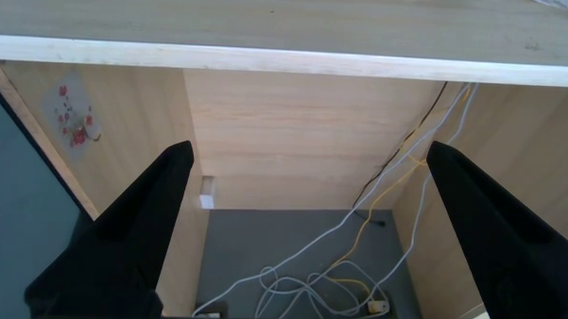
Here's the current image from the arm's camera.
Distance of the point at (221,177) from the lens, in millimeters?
Somewhere near 1077 mm.

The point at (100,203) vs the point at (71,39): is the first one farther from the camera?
yes

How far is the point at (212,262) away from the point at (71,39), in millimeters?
About 971 mm.

